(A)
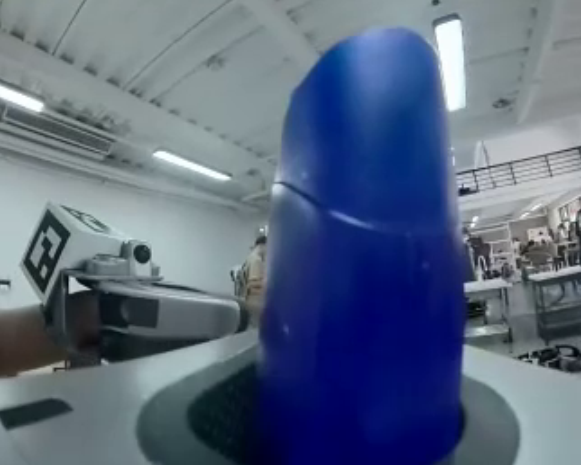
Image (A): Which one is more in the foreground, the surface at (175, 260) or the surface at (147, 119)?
surface at (147, 119)
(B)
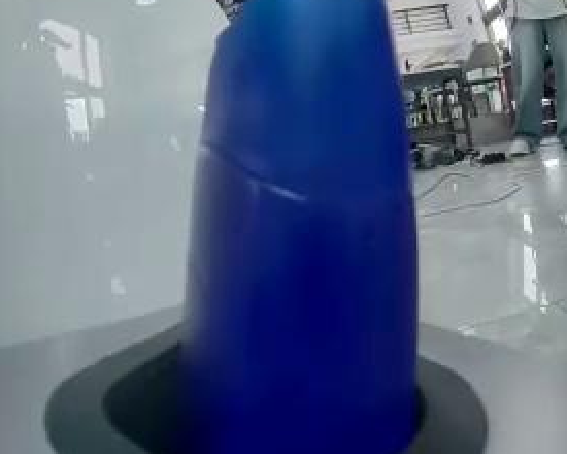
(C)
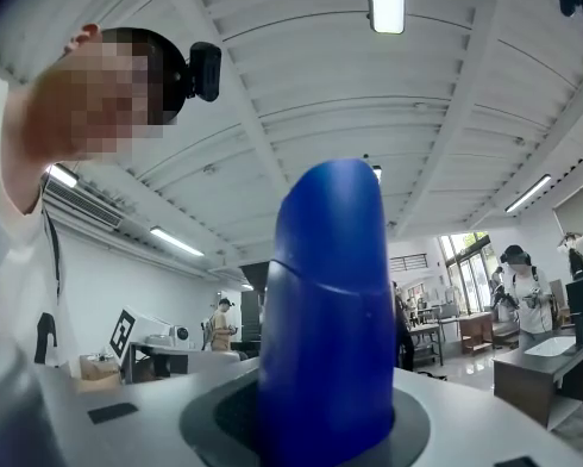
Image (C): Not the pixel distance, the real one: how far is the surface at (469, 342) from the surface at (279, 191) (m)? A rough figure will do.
4.5
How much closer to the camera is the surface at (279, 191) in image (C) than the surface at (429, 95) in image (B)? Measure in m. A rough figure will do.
0.4
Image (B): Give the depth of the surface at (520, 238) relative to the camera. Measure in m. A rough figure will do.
0.5
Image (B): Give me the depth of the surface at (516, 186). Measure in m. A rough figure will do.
0.9
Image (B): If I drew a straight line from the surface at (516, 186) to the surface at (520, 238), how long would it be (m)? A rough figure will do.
0.5
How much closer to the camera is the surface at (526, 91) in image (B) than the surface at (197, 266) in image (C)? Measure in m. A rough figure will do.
2.7
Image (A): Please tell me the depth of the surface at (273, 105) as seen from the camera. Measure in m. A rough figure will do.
2.7
